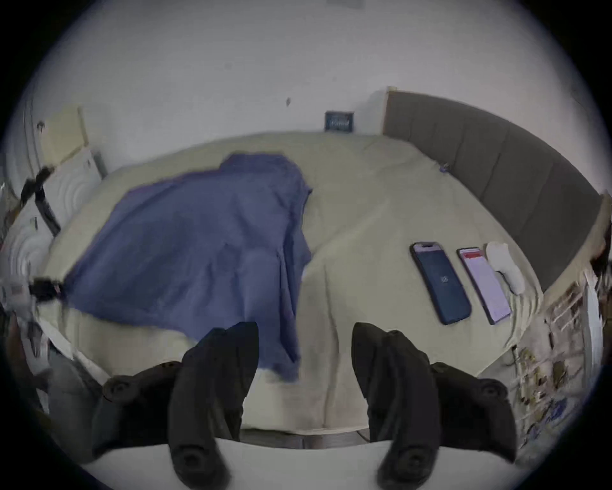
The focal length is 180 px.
Work out how much farther the spot at pixel x=445, y=132 lies from the camera than the spot at pixel x=431, y=215 does.
=> 109 millimeters
How much distance separates the camera from the spot at pixel x=450, y=166?
=> 453 millimeters
Say the depth of the spot at pixel x=327, y=311.
=> 213 millimeters
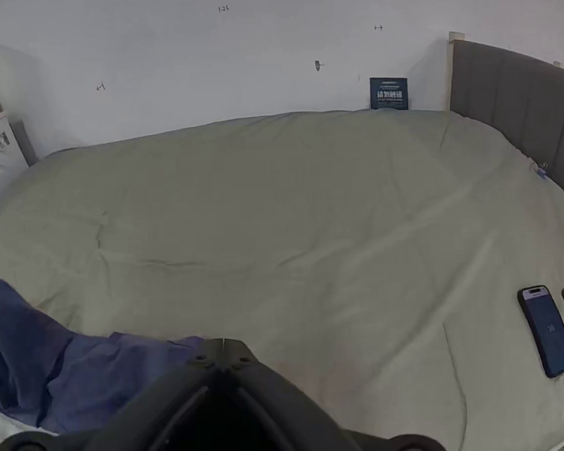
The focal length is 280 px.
Work out how much farther the spot at pixel x=280, y=84 lies from the camera than the spot at pixel x=464, y=196 does.
=> 546 millimeters
How much distance separates the camera from the spot at pixel x=126, y=8?
=> 793 millimeters
Say the depth of the spot at pixel x=441, y=254.
=> 415 millimeters
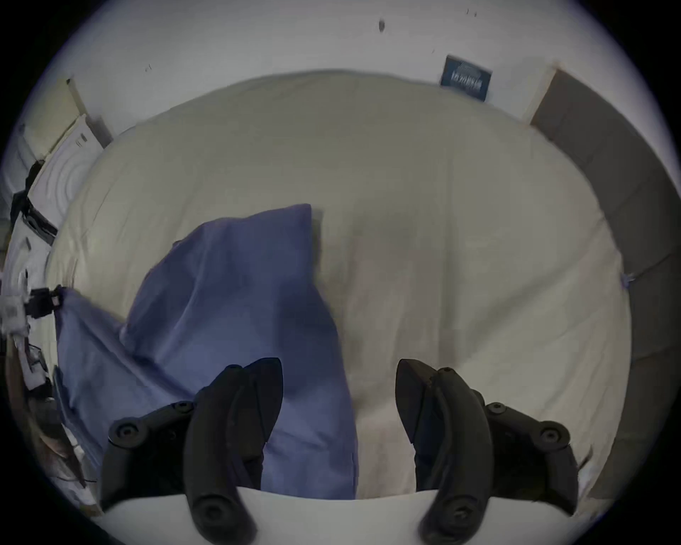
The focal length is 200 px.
How much distance separates the camera from the spot at pixel x=297, y=165?
=> 196 millimeters
Say the depth of the spot at pixel x=319, y=267.
=> 149 millimeters
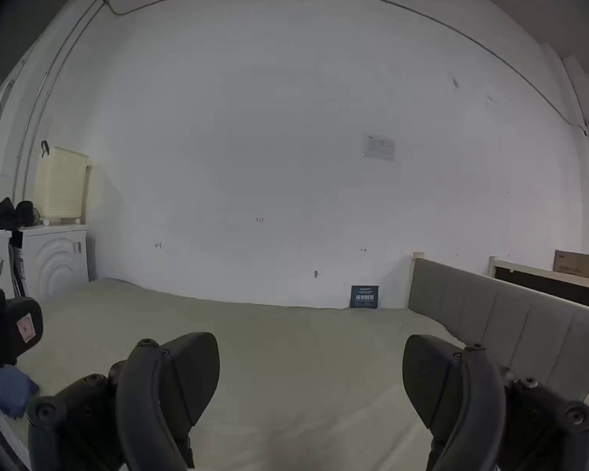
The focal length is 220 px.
How much distance separates the camera from the spot at pixel x=441, y=82?
=> 1168 millimeters
Say the depth of the spot at pixel x=252, y=280.
=> 1217 millimeters
